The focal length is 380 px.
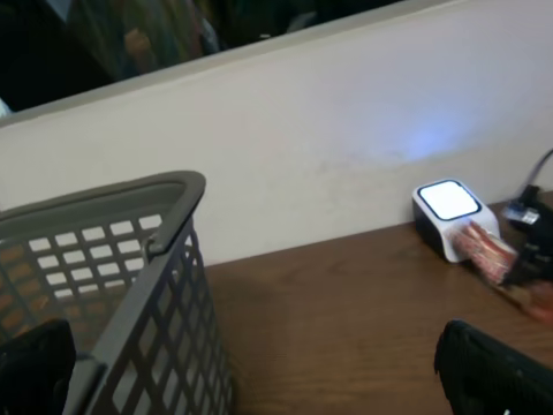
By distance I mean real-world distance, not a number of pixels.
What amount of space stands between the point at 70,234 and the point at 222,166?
0.972 ft

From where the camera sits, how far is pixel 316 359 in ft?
1.529

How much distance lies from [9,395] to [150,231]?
1.055ft

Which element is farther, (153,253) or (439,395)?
(439,395)

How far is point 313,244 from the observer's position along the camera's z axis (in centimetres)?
70.8

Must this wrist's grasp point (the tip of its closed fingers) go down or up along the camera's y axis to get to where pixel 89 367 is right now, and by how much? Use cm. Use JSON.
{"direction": "down", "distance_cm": 3.4}

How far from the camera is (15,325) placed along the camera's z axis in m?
0.400

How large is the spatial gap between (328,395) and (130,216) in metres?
0.292

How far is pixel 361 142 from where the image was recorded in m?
0.642

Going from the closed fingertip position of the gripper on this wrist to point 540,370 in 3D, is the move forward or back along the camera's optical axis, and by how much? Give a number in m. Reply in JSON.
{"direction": "back", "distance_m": 0.026}

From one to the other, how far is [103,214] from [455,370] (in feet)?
1.206

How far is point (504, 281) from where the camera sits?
0.489 meters

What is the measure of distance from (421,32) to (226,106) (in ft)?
1.052

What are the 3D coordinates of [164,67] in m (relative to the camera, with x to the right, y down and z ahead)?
(-0.207, -0.258, 0.675)

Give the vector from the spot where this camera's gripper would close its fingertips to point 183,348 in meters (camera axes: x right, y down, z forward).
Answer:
(-0.061, 0.070, 0.175)

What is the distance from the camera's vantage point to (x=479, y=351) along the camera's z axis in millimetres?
80

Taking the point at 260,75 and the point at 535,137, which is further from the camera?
the point at 535,137

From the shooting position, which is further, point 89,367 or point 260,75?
point 260,75

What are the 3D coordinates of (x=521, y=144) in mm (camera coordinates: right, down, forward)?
(415, -107, 659)

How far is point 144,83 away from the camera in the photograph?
0.606 m

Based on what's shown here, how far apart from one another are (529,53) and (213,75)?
495 mm

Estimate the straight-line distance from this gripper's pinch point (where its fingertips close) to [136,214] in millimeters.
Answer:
312

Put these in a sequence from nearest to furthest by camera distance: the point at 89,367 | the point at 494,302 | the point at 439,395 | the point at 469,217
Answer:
the point at 89,367 < the point at 439,395 < the point at 494,302 < the point at 469,217

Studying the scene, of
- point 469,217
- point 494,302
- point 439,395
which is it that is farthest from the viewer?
point 469,217

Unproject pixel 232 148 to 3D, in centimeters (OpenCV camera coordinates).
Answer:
(-7.7, -10.2, 63.7)

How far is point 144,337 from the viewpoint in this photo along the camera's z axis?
212 millimetres

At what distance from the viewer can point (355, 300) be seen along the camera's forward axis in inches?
21.51
